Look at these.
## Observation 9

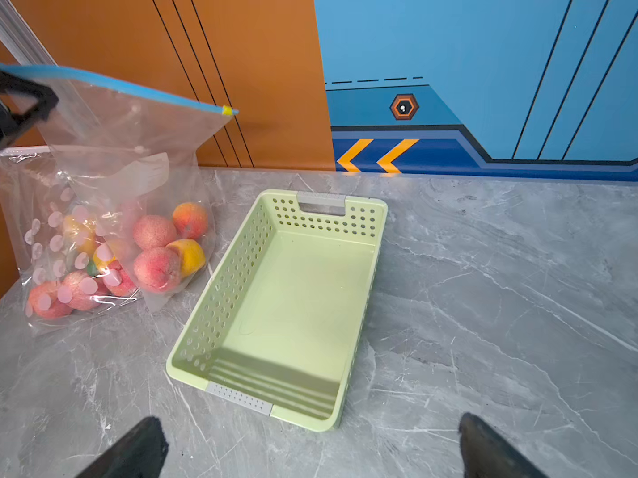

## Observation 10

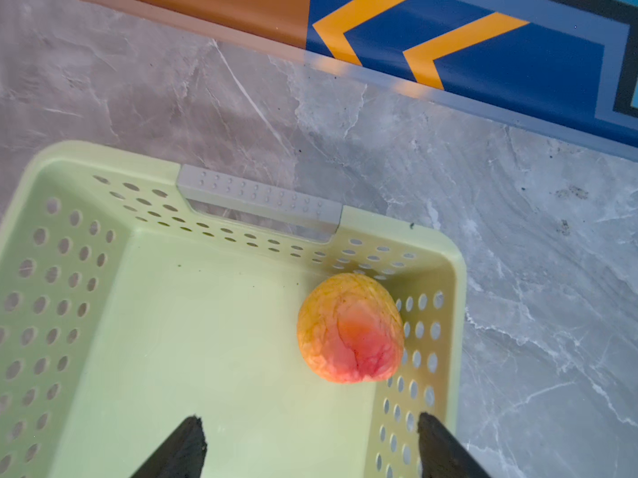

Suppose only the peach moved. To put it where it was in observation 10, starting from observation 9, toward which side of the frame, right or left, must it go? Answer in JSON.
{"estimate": "right"}
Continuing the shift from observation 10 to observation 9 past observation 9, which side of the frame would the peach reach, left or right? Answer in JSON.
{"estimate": "left"}
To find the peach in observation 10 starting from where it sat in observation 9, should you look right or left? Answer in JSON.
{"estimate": "right"}
